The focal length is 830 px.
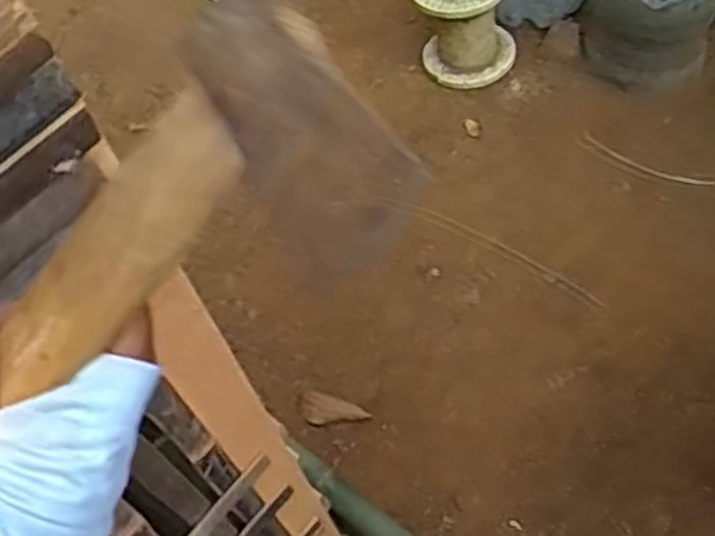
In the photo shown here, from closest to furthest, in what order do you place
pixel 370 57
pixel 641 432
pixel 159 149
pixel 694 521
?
1. pixel 159 149
2. pixel 694 521
3. pixel 641 432
4. pixel 370 57

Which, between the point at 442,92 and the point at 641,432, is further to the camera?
the point at 442,92

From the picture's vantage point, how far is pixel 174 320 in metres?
0.574

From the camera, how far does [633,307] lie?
1.443m

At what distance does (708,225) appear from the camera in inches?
64.86

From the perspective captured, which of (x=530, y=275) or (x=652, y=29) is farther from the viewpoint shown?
(x=652, y=29)

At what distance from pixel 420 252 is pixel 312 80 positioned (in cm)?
133.0

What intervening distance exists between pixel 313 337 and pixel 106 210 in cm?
121.0

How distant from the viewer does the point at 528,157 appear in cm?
171.1

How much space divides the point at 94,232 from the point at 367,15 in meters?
1.883

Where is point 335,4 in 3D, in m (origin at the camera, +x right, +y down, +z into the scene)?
(-0.056, -0.662, 2.077)

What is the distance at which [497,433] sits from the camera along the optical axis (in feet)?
4.355

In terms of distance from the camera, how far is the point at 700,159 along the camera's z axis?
1752 mm

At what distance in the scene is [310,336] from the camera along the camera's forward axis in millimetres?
1462

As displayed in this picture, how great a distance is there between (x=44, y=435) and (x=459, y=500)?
3.500ft

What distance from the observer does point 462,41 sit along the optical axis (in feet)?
5.894

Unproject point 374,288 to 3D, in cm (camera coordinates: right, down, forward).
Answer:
(3.1, 3.8, 150.7)

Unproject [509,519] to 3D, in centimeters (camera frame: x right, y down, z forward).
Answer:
(22.7, 37.4, 123.6)

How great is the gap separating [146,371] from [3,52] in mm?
159

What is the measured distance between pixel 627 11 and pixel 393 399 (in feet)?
3.259

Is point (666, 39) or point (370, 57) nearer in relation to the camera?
point (666, 39)

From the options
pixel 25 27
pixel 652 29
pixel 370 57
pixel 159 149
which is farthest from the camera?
pixel 370 57

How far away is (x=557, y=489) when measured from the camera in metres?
1.274
